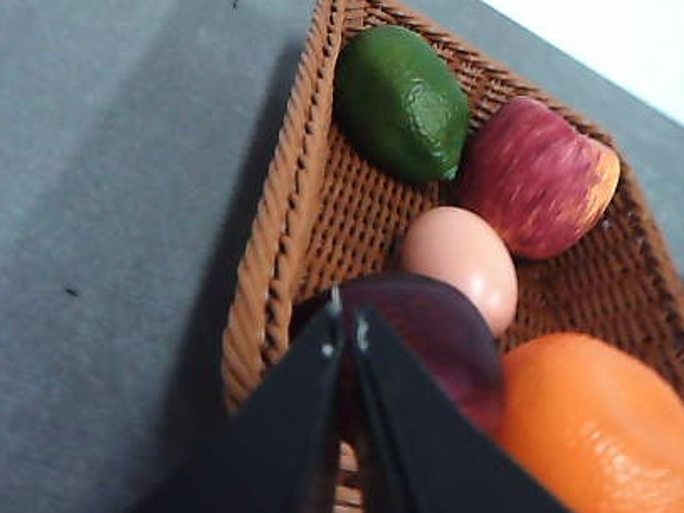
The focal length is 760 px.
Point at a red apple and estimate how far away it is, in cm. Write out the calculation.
Location: (535, 177)
Endpoints: (471, 141), (596, 223)
Size in the image = sqrt((596 - 471)^2 + (223 - 141)^2) = 149 px
Actual size: about 7.0 cm
Distance = focal length * actual size / size in the image = 760 * 7.0 / 149 = 35.7 cm
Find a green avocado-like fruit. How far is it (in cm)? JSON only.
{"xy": [400, 103], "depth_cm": 35.4}
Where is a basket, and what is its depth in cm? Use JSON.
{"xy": [301, 199], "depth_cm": 23.3}
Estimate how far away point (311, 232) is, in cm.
31.5
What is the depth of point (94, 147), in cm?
29.9
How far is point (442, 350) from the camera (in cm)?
21.0
